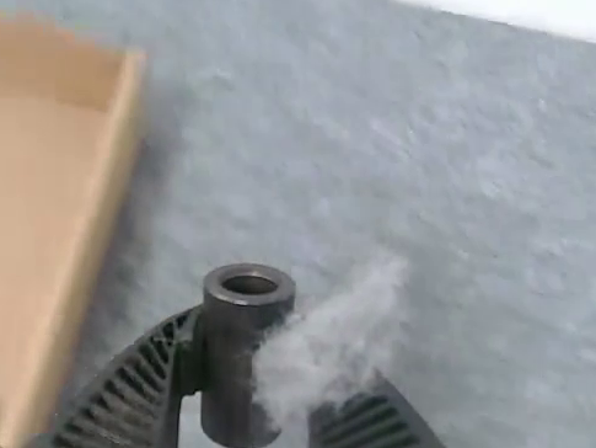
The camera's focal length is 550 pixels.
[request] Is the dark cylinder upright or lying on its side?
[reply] The cylinder is upright, with its open end facing up.
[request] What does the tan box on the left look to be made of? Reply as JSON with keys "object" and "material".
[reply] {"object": "tan box", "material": "cardboard or wood"}
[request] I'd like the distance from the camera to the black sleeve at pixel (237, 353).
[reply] Looks like 0.112 m.
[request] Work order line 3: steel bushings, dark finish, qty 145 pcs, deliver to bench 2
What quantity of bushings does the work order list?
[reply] 145 pcs
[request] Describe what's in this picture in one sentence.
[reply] Two black ribbed gripper fingers are around a dark hollow cylinder with a whitish, wispy blur beside it, over a grey surface with part of a tan open box at left.
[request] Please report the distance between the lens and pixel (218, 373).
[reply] It's roughly 0.116 m from the lens.
